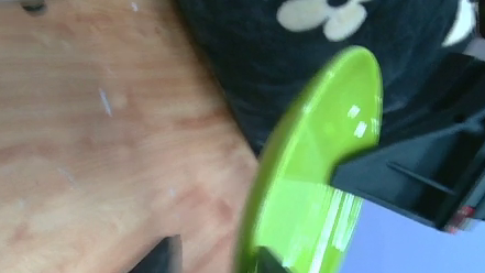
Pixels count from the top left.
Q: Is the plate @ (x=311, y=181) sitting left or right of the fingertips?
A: right
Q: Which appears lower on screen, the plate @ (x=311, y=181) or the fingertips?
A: the fingertips
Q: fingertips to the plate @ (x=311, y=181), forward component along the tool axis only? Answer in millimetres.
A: 66
